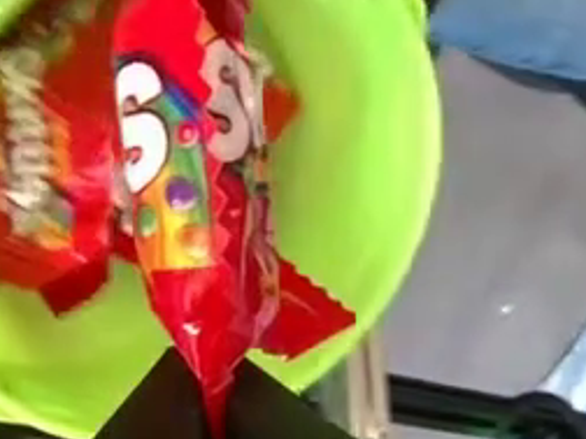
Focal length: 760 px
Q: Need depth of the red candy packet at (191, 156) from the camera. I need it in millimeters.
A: 91
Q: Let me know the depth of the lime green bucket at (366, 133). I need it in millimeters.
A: 228
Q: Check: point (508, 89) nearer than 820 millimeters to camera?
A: no
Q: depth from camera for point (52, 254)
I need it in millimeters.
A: 218
